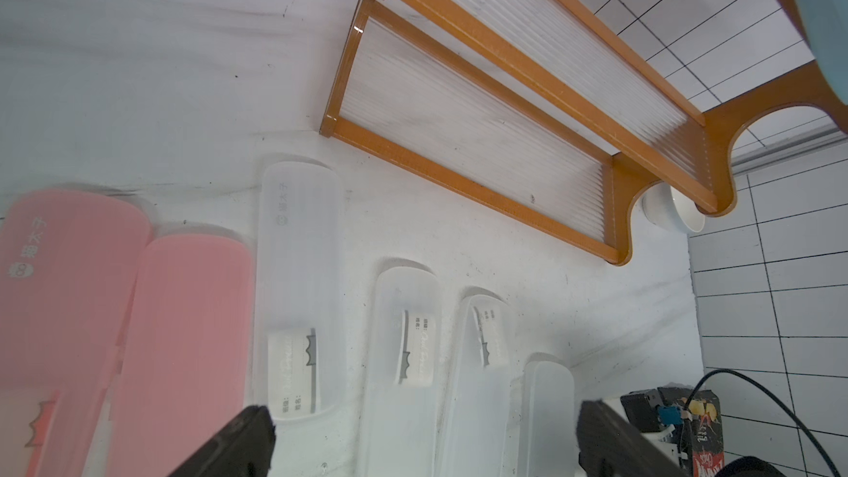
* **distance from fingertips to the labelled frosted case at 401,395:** 9.9 in
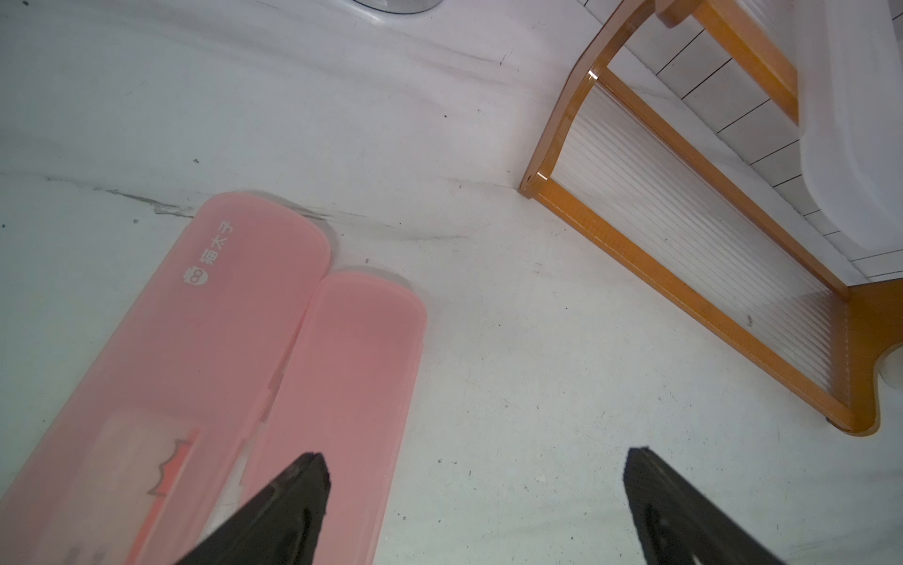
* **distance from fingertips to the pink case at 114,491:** 6.9 in
